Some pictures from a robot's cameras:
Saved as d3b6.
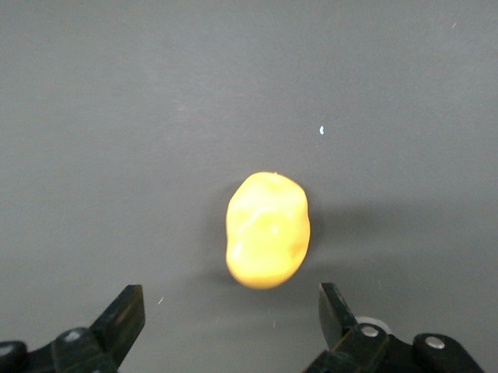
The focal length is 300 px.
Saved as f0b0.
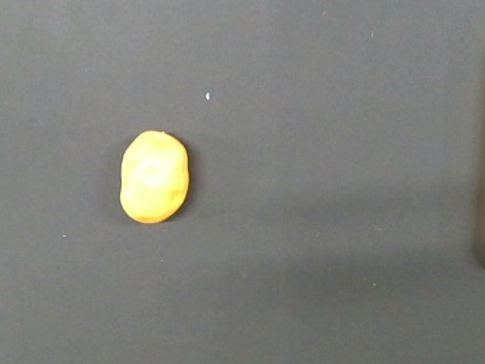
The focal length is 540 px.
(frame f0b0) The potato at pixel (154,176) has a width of 7 centimeters.
